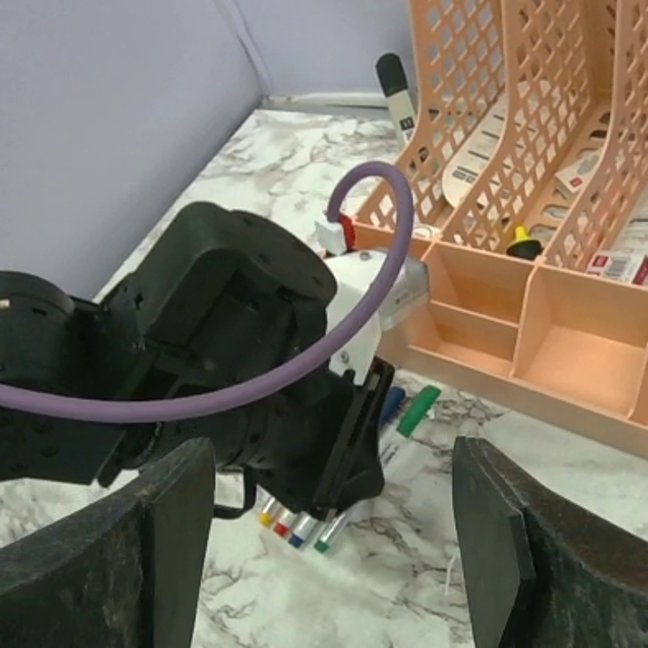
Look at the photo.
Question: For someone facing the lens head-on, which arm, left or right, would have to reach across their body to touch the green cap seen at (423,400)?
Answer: right

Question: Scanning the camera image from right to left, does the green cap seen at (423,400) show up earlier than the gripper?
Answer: yes

